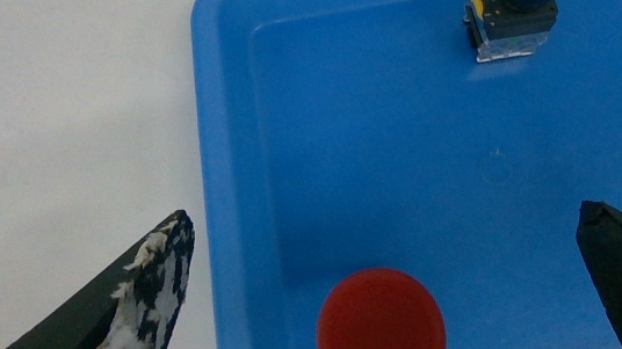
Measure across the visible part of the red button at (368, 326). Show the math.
Real size: about 3.6 cm
Edge pixels: (318, 326), (445, 326)
Size in the image = 445 - 318 = 127 px
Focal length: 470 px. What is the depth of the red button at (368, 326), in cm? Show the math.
Distance from the camera = focal length * real size / size in the image = 470 * 3.6 / 127 = 13.3 cm
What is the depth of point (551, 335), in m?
0.196
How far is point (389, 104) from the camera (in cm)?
23.7
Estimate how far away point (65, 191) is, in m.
0.225
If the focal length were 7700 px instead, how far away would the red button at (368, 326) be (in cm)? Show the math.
Distance from the camera = focal length * real size / size in the image = 7700 * 3.6 / 127 = 218.3 cm
